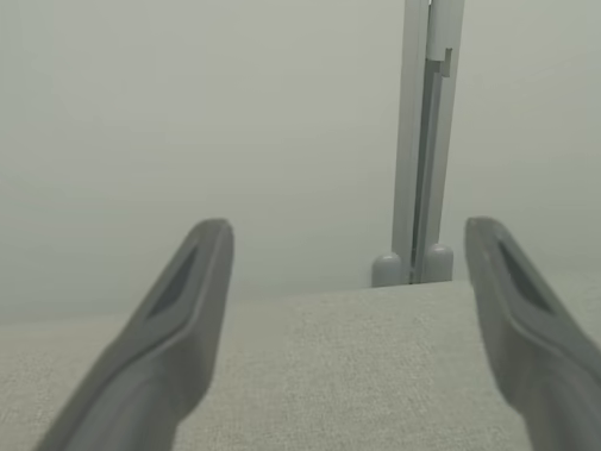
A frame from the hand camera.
[request] How far does the camera sit from pixel <556, 212>?
[reply] Estimated at 0.760 metres.
[request] Compute the depth of pixel <370, 260> in camera coordinates.
[reply] Somewhere near 0.740 metres.
[request] What's the length of the vector from pixel <113, 47> to pixel <370, 260>?
[reply] ~0.384 metres
[request] For the log: distance between pixel <57, 99> and pixel <429, 351>?
[reply] I'd say 0.439 metres.
[request] Is pixel <418, 13> further back in the scene than pixel <429, 351>? Answer yes or no.
[reply] yes
[request] Camera-to-pixel <155, 39> range?
[reply] Its depth is about 0.579 metres.
[request] Between pixel <556, 212> and pixel <418, 13>, how far is it?
[reply] Roughly 0.335 metres.
[request] How far away does pixel <113, 47> sit from the point where this was shot?
[reply] 0.576 metres.
